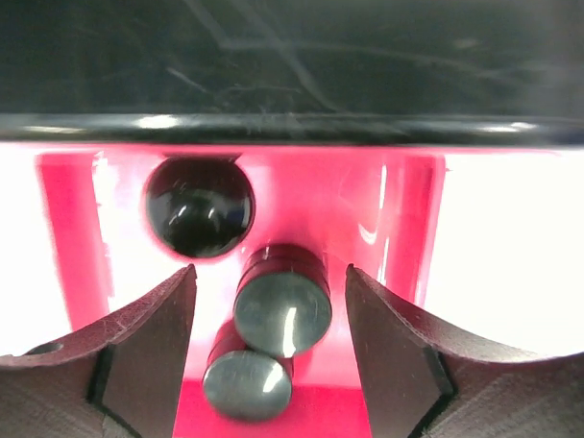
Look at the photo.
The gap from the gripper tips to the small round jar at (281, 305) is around 0.024 metres.
